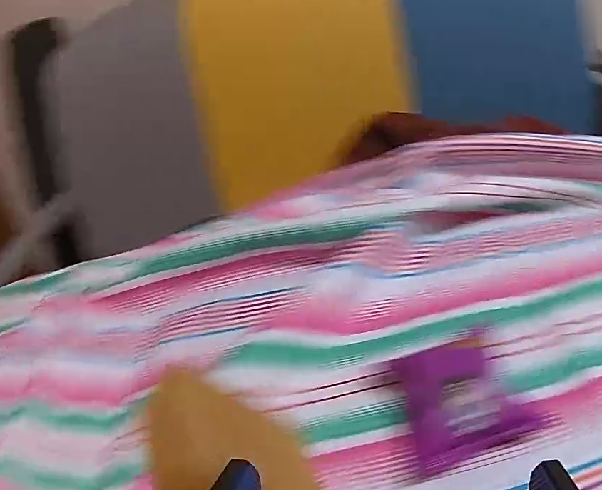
Q: Pixel (463, 363): less than 20cm from camera? Return a boolean.
A: true
Q: What is the true 3D distance from pixel (217, 126) to pixel (332, 199)? Reply in plain English.
A: I get 56.7cm.
Q: Of pixel (217, 126) and pixel (329, 472), which lies nearer to the camera? Reply in plain English.
A: The closer one is pixel (329, 472).
Q: i need the depth for pixel (385, 147)
Reply in plain English.
A: Close to 51.2cm.
